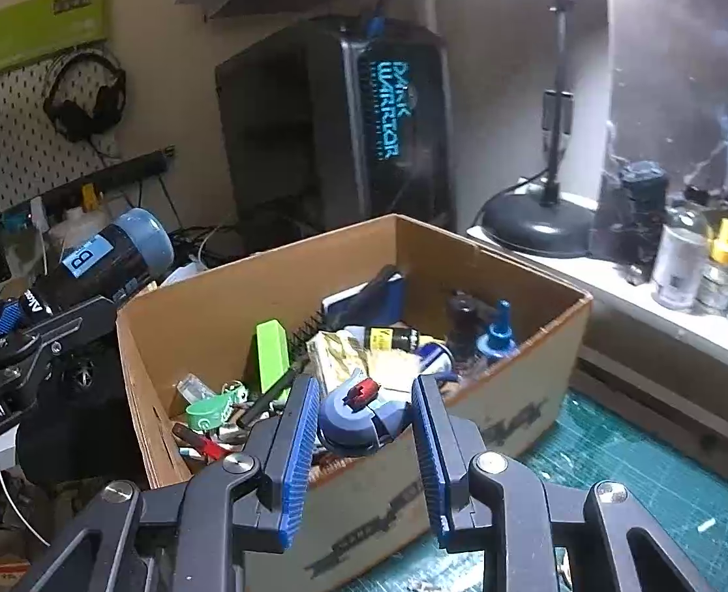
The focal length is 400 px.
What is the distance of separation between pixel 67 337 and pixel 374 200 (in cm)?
40.7

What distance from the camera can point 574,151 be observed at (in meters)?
0.467

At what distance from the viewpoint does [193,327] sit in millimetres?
388

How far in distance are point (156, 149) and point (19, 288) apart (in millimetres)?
451

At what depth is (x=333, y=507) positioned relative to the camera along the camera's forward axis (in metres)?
0.192

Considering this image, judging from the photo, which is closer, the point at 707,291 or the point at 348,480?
the point at 348,480

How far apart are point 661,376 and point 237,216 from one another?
95.0 cm

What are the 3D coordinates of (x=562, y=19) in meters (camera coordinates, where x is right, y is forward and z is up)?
(0.227, 0.338, 0.312)

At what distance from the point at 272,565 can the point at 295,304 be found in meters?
0.302

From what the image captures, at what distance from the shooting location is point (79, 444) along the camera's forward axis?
0.371 m

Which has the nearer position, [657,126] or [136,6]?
[657,126]

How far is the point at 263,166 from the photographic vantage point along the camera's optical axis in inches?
26.65

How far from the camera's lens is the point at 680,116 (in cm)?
28.6

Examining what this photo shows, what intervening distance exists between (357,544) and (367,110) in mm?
438

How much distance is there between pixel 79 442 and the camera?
374 millimetres

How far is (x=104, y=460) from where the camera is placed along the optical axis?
1.171 ft

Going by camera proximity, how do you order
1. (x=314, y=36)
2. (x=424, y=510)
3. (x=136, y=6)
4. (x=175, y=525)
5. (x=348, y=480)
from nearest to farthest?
(x=175, y=525) < (x=348, y=480) < (x=424, y=510) < (x=314, y=36) < (x=136, y=6)

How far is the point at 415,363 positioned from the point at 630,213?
10.29 inches

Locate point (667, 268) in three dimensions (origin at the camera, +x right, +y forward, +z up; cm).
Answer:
(27.0, 28.4, 2.2)

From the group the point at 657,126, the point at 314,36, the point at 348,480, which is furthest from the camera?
the point at 314,36

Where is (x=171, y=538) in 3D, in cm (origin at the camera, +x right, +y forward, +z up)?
(-3.9, 6.5, -5.0)

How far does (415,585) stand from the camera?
246mm
